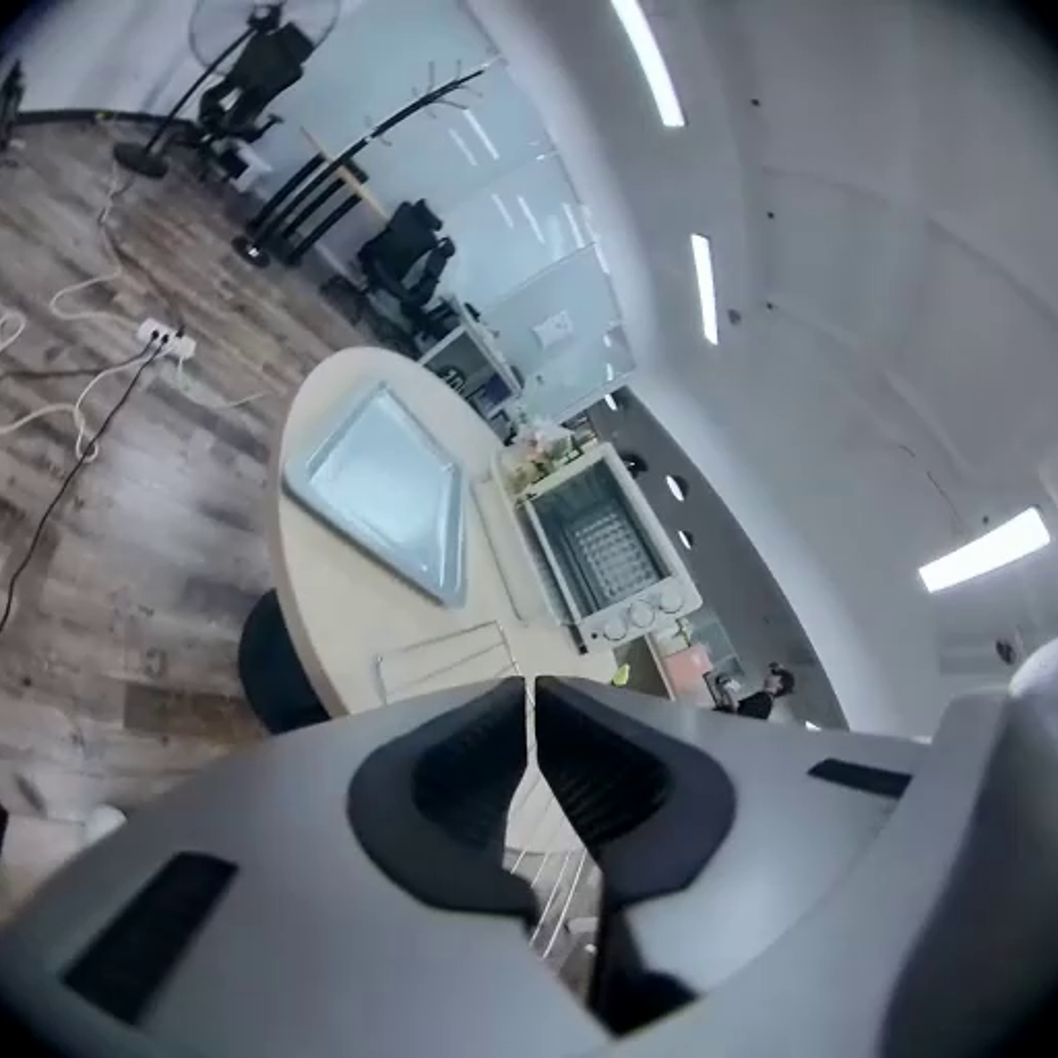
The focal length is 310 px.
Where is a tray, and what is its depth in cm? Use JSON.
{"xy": [383, 486], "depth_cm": 33.2}
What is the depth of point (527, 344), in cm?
367.0
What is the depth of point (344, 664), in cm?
19.0
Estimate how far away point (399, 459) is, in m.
0.391
